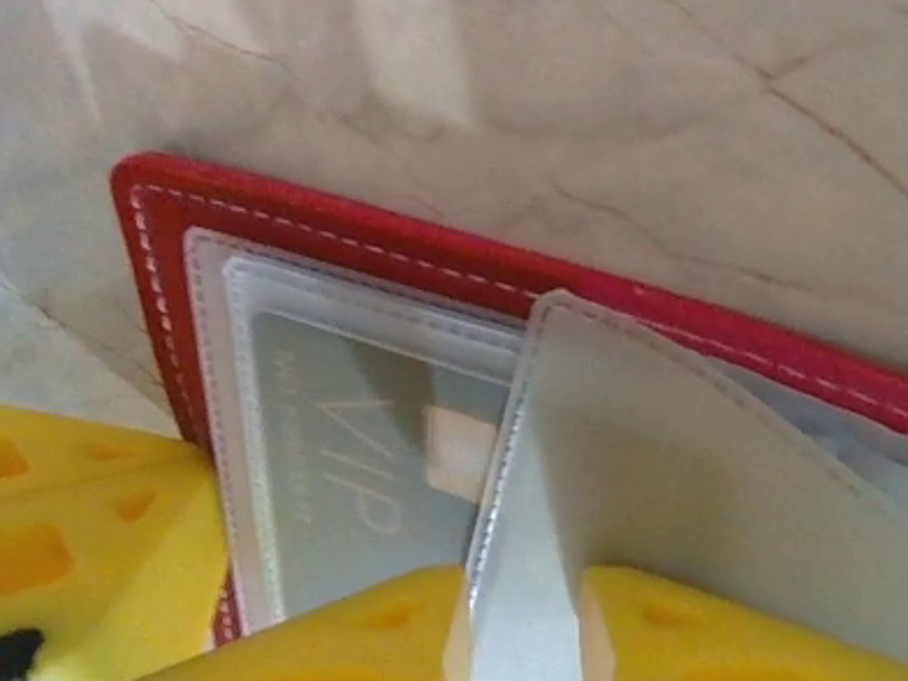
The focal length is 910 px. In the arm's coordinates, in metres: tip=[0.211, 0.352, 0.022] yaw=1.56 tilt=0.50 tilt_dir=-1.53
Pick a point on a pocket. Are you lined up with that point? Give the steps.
Pocket: pixel (362, 406)
Spot straight below the gripper: (550, 577)
Offset right in the image: about -0.023 m
Offset up in the image: about 0.014 m
Image right, in the arm's axes = (cos(yaw), sin(yaw)) = (cos(1.56), sin(1.56)) = (0.011, 1.000)
Image up, in the arm's axes = (-sin(yaw), cos(yaw)) = (-1.000, 0.011)
Move = offset right * image right + offset up * image up = -0.023 * (0.011, 1.000) + 0.014 * (-1.000, 0.011) = (-0.014, -0.023) m
New position = tip + move = (0.211, 0.352) + (-0.014, -0.023) = (0.197, 0.329) m
Distance to move = sqrt((-0.014)^2 + (-0.023)^2) = 0.027 m
Lined up (within 0.02 m)? 0.027 >= 0.02, so no
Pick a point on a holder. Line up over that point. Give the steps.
Holder: pixel (756, 332)
Spot straight below the gripper: (550, 577)
Offset right in the image: about 0.018 m
Offset up in the image: about 0.033 m
Image right, in the arm's axes = (cos(yaw), sin(yaw)) = (cos(1.56), sin(1.56)) = (0.011, 1.000)
Image up, in the arm's axes = (-sin(yaw), cos(yaw)) = (-1.000, 0.011)
Move = offset right * image right + offset up * image up = 0.018 * (0.011, 1.000) + 0.033 * (-1.000, 0.011) = (-0.033, 0.018) m
New position = tip + move = (0.211, 0.352) + (-0.033, 0.018) = (0.178, 0.370) m
Distance to move = sqrt((-0.033)^2 + 0.018^2) = 0.038 m
Lined up before the move (within 0.02 m)? 0.038 >= 0.02, so no
